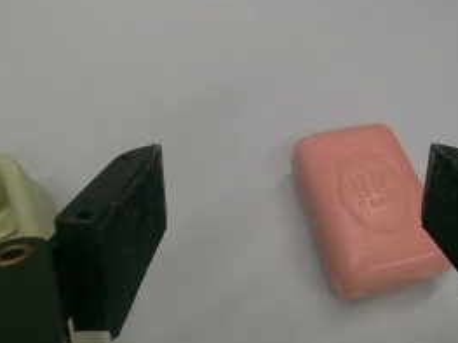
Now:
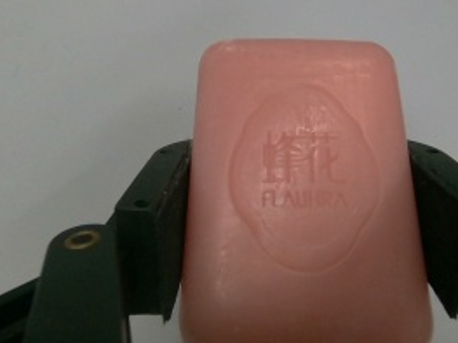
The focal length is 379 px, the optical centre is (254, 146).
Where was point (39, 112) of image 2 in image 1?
[169, 133]
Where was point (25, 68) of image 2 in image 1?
[159, 101]
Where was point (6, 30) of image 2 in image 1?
[145, 73]
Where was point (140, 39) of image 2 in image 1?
[246, 86]
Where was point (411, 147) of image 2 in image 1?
on the gripper
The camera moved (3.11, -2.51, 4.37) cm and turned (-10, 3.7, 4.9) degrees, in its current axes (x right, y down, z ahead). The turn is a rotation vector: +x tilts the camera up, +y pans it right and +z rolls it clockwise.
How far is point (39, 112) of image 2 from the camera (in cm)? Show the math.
Same point in image 1: (169, 133)
Lens distortion: small
Without the rotation = (169, 133) rotated by (10, -3.7, -4.9) degrees = (137, 74)
Parallax in x = 137 - 39 = 98 px
Pixels from centre = 137 - 254 = -117 px
Depth = (focal length × move right - pixels from centre × move ahead) / parallax = (379 × 3.11 - (-117) × 4.37) / 98 = (1178.69 - (-511.29)) / 98 = 1689.98 / 98 = 17.2 cm
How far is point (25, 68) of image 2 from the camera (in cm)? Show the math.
Same point in image 1: (159, 101)
Lens distortion: small
Without the rotation = (159, 101) rotated by (10, -3.7, -4.9) degrees = (122, 40)
Parallax in x = 122 - 25 = 97 px
Pixels from centre = 122 - 254 = -132 px
Depth = (focal length × move right - pixels from centre × move ahead) / parallax = (379 × 3.11 - (-132) × 4.37) / 97 = (1178.69 - (-576.84)) / 97 = 1755.53 / 97 = 18.1 cm
